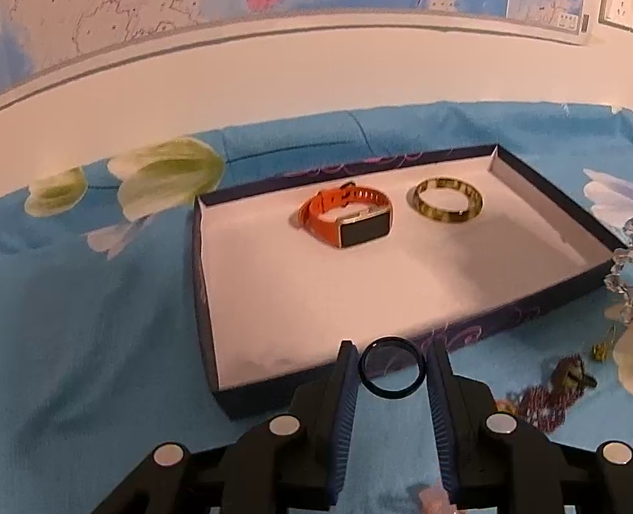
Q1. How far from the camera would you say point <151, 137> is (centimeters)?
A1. 36.7 centimeters

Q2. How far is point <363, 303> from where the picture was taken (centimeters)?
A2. 24.7 centimeters

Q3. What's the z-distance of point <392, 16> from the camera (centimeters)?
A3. 34.2 centimeters

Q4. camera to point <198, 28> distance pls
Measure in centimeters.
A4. 31.3 centimeters

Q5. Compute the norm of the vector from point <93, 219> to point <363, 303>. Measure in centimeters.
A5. 30.8 centimeters

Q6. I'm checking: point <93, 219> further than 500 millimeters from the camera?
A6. nope

